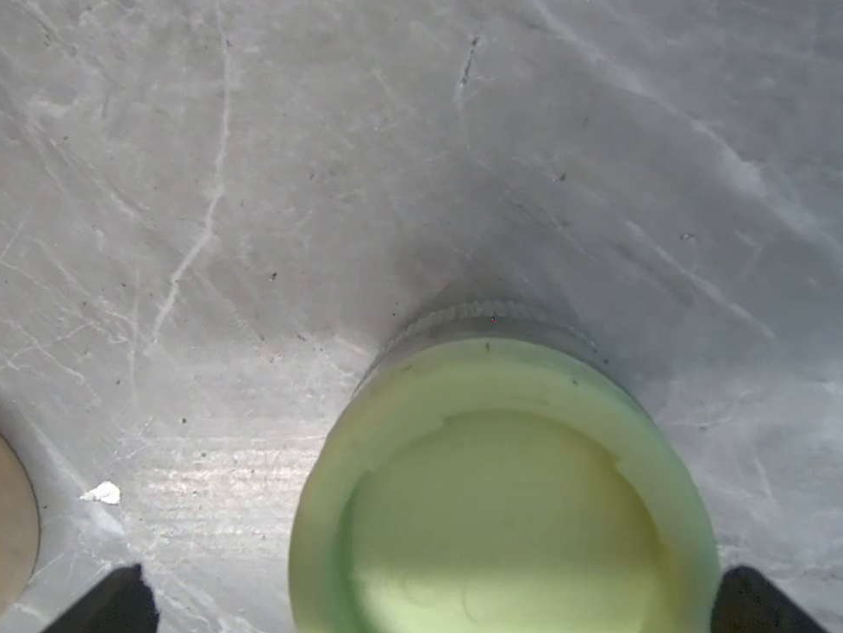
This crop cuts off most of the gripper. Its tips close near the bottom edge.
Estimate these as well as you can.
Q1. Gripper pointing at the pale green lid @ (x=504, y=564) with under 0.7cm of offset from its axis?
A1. nope

